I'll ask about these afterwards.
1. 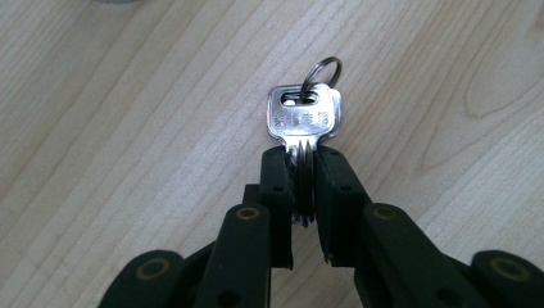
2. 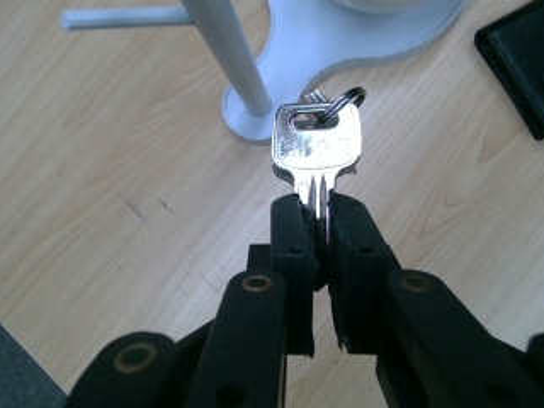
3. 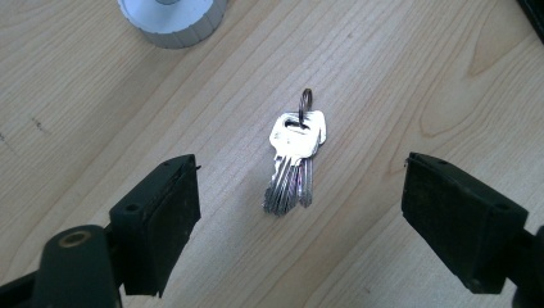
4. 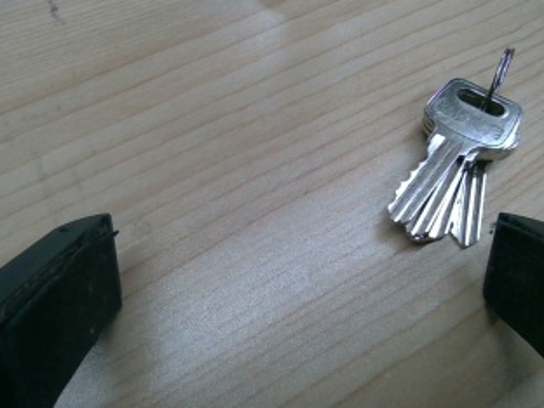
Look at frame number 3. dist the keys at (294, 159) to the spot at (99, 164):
0.112 m
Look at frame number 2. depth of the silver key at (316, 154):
0.110 m
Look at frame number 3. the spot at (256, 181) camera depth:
0.152 m
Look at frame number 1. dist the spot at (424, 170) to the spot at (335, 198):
0.059 m
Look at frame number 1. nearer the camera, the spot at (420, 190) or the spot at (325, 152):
the spot at (325, 152)
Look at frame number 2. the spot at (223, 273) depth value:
0.291 m
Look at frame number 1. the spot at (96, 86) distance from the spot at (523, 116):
0.173 m
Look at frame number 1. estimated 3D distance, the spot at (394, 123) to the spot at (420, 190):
0.029 m
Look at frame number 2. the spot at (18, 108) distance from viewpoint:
0.331 m
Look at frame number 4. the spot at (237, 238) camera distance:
0.101 m
